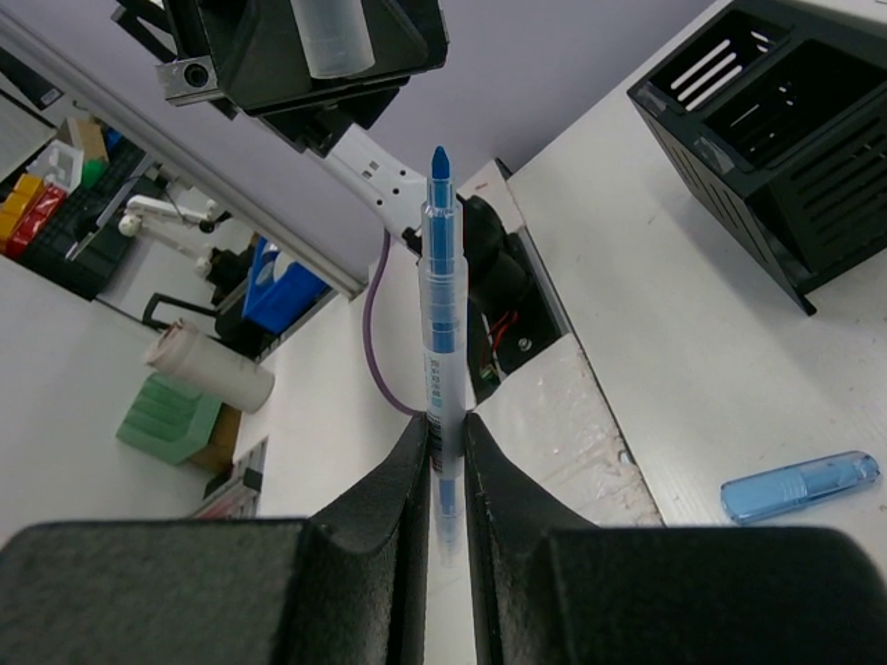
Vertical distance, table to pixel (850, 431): 0.0 in
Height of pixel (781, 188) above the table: 4.5 in
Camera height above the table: 14.6 in
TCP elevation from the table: 10.9 in
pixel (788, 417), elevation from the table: 0.0 in
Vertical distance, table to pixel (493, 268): 2.3 in
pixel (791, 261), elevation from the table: 1.7 in
